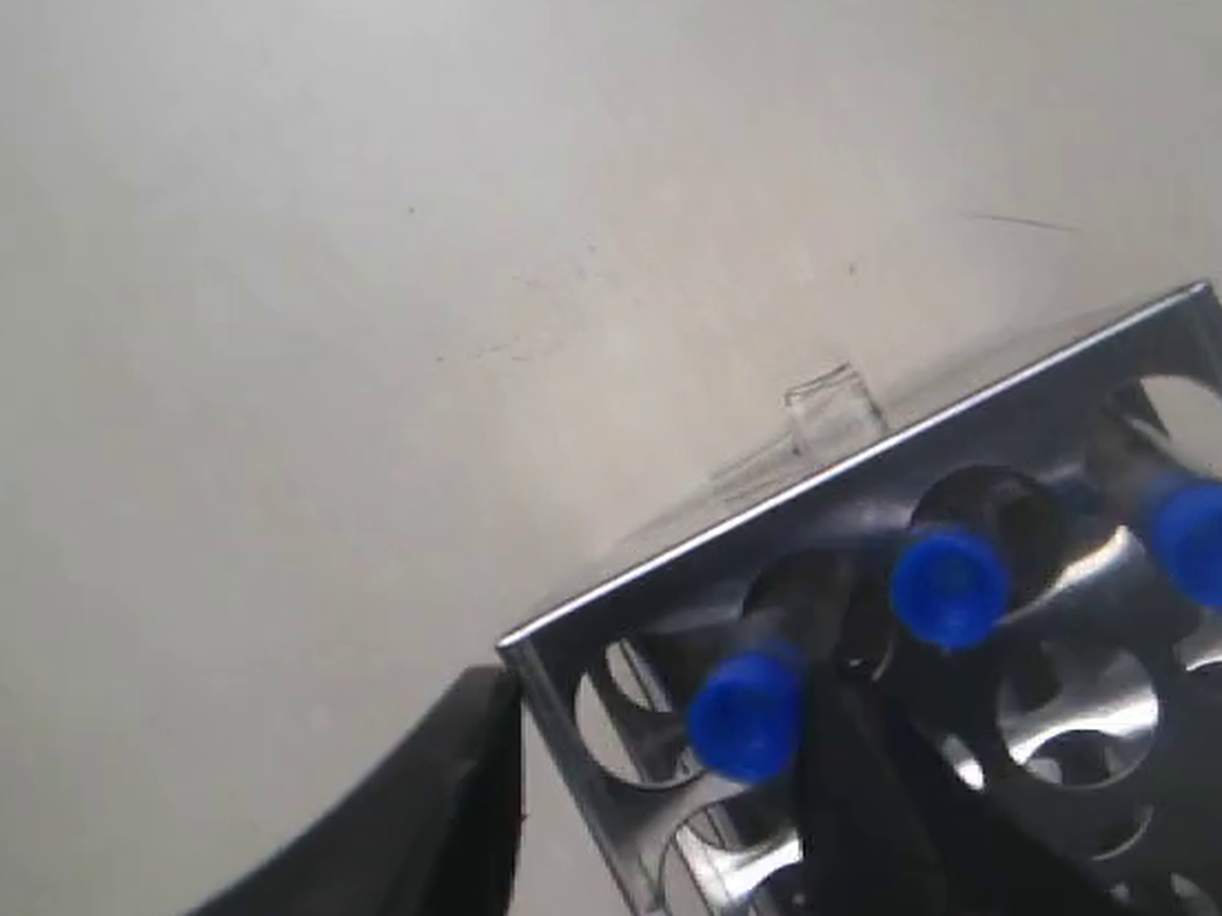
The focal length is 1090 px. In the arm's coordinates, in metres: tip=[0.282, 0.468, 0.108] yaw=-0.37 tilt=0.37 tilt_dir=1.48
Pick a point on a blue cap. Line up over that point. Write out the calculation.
Blue cap: at (950, 586)
Going straight down, the gripper lands at: (685, 683)
Offset right in the image ≈ 0.030 m
Offset up in the image ≈ 0.018 m
Image right, in the arm's axes = (cos(yaw), sin(yaw)) = (cos(-0.37), sin(-0.37)) = (0.932, -0.362)
Image up, in the arm's axes = (-sin(yaw), cos(yaw)) = (0.362, 0.932)
Move = offset right × image right + offset up × image up = 0.030 × (0.932, -0.362) + 0.018 × (0.362, 0.932) = (0.034, 0.006) m
Target = tip + move = (0.282, 0.468) + (0.034, 0.006) = (0.316, 0.474) m
Distance to move = √(0.034² + 0.006²) = 0.035 m
Lined up before the move (within 0.02 m)? 0.035 ≥ 0.02, so no
